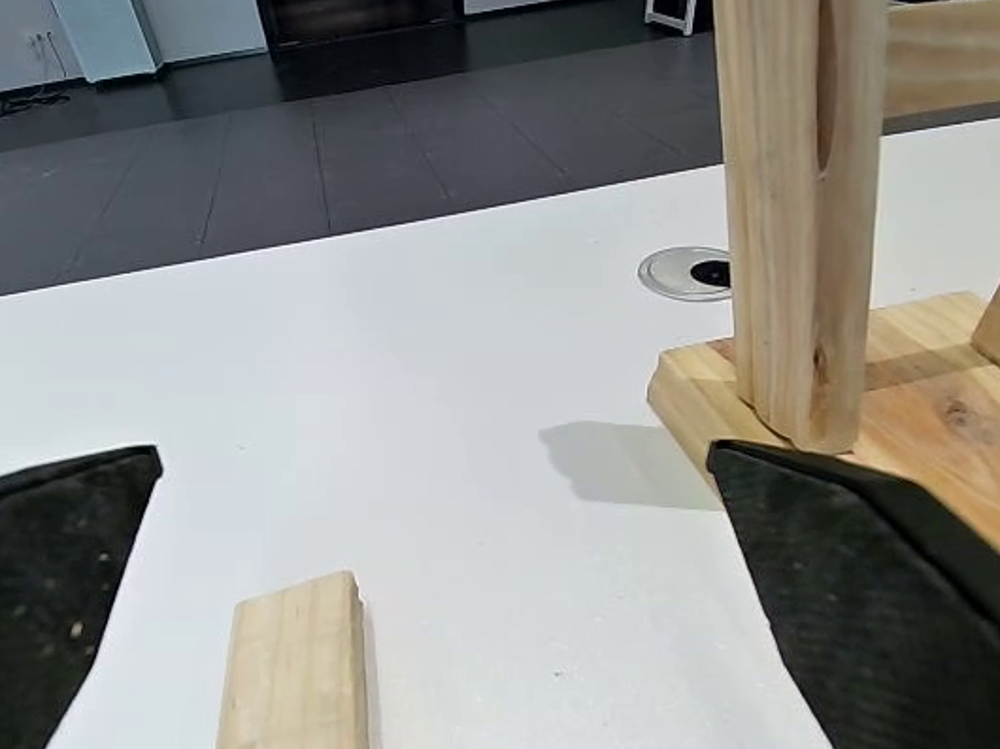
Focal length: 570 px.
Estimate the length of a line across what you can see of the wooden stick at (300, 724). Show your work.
Physical size ~ 3.8 cm
Opposite edges: (221, 724), (366, 724)
Size in pixels = 366 - 221 = 145 px
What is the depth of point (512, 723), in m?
0.165
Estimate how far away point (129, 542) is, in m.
0.090
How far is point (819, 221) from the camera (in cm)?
15.1
